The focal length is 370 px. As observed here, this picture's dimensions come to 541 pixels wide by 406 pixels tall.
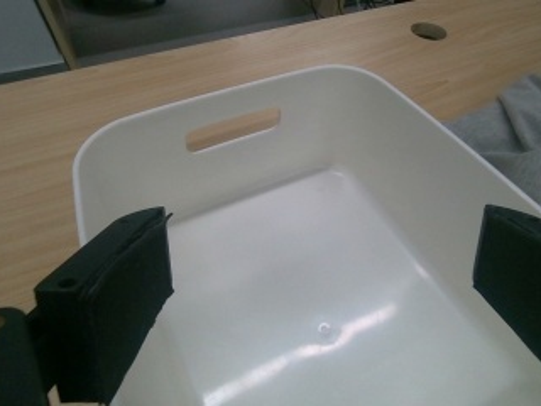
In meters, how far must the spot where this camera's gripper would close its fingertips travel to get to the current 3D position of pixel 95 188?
0.143

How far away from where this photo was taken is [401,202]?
271 mm

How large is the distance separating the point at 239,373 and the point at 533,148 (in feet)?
0.891

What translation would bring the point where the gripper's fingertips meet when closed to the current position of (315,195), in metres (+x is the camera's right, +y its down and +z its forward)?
(0.023, -0.014, 0.192)

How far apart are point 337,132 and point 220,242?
12.4 centimetres

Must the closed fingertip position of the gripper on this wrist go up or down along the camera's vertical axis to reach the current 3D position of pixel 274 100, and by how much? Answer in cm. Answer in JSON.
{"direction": "up", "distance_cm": 7.8}

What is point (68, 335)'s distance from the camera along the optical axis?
0.206ft

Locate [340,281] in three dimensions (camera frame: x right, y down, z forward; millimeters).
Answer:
(50, 55, 257)

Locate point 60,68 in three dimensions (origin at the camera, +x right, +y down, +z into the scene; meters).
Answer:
(-0.779, -0.499, 1.383)

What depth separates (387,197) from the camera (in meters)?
0.284

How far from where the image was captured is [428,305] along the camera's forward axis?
0.246 meters

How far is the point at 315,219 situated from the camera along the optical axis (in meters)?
0.290

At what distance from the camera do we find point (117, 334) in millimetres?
71

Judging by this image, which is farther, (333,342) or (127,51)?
(127,51)

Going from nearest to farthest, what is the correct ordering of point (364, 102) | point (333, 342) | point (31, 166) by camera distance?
point (333, 342), point (364, 102), point (31, 166)

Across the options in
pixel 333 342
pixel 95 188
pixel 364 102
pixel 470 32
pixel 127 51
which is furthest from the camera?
pixel 127 51

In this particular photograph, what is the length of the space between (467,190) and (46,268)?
11.14 inches

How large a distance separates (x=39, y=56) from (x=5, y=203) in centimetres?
130.5

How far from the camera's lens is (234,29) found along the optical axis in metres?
1.663

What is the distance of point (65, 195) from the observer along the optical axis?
0.302 meters

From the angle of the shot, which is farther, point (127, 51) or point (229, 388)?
point (127, 51)

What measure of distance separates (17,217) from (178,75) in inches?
8.51

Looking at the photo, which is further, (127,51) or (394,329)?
(127,51)

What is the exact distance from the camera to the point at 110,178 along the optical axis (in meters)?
0.221

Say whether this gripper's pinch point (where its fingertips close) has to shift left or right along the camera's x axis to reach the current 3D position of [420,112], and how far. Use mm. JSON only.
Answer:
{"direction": "right", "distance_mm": 79}

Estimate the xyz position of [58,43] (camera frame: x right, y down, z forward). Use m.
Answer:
(-0.747, -0.564, 1.316)

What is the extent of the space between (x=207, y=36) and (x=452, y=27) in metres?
1.335
